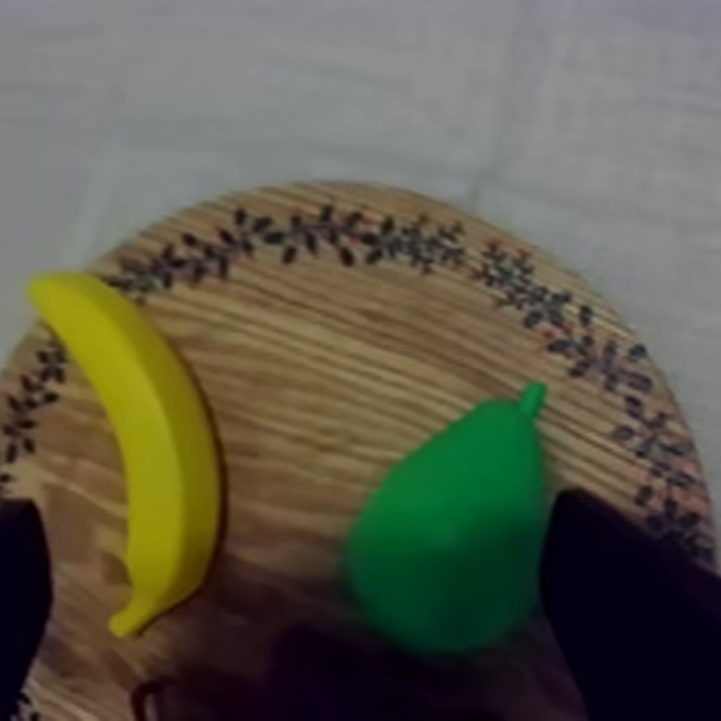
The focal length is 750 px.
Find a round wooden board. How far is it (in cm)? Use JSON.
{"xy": [359, 311], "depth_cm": 30.1}
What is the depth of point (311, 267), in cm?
30.9
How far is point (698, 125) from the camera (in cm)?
27.5
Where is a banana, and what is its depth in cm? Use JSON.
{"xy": [139, 378], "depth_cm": 27.9}
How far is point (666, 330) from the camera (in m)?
0.266
